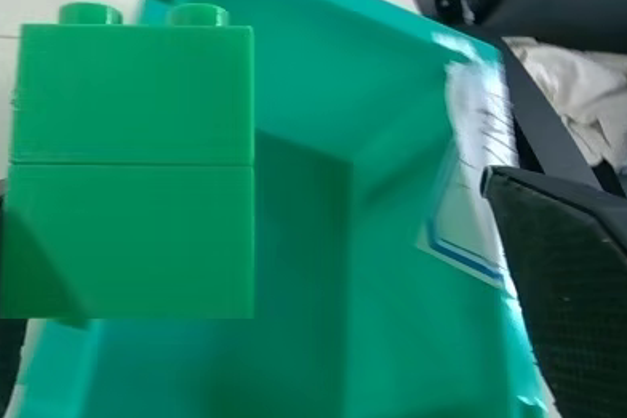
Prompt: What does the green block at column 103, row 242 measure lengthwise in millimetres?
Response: 34

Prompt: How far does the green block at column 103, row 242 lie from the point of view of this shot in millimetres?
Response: 85

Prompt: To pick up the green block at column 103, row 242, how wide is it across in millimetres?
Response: 20

